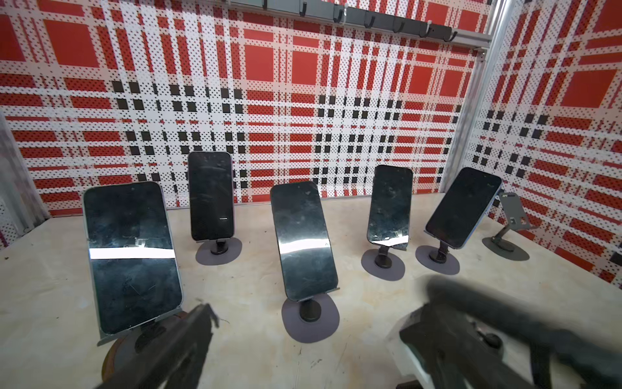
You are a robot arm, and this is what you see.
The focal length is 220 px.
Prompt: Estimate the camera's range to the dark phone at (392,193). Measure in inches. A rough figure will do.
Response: 16 inches

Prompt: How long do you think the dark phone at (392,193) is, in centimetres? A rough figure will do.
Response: 14 centimetres

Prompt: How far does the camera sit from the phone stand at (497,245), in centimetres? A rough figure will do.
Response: 51 centimetres

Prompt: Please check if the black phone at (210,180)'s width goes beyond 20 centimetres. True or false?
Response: false

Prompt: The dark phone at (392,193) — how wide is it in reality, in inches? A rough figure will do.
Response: 3 inches

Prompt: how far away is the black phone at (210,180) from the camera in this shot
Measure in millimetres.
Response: 379 millimetres

